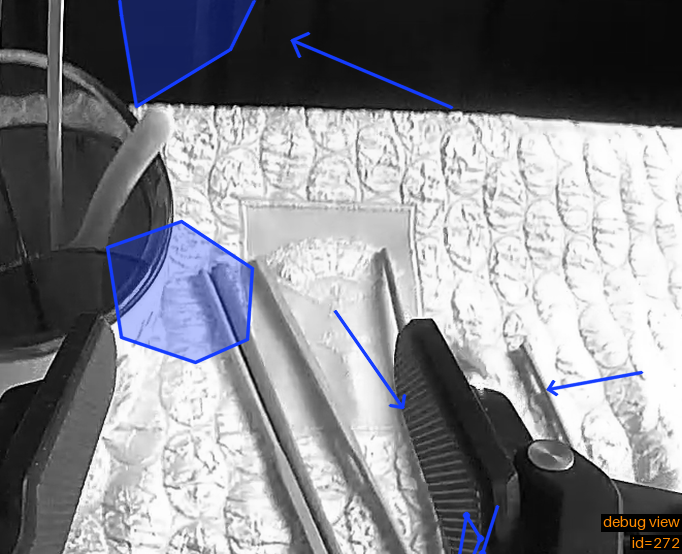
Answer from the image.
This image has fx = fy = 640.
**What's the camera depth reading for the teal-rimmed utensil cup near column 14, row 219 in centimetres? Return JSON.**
{"result_cm": 24.4}

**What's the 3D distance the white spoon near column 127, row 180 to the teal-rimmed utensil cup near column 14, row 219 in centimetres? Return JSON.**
{"result_cm": 6.2}

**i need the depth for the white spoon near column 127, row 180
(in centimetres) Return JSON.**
{"result_cm": 22.7}

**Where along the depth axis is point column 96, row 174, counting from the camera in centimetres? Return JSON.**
{"result_cm": 24.5}

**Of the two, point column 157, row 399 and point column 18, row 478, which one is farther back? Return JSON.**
{"result": "point column 157, row 399"}

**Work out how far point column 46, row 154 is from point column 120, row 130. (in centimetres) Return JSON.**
{"result_cm": 3.6}

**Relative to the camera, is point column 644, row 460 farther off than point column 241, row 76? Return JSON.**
{"result": false}

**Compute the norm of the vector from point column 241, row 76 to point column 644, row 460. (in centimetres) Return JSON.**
{"result_cm": 72.7}

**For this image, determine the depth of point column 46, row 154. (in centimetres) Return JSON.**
{"result_cm": 24.0}

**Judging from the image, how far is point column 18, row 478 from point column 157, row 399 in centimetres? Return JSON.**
{"result_cm": 23.5}

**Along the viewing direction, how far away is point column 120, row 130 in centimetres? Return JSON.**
{"result_cm": 23.3}

